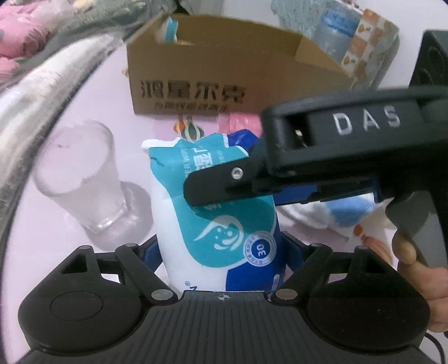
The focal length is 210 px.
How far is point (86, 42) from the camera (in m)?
0.313
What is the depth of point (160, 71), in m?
0.216
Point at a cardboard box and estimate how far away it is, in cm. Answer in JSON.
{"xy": [235, 66], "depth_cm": 21.9}
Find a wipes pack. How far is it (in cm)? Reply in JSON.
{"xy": [220, 247], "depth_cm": 10.9}
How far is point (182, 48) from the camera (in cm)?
19.4
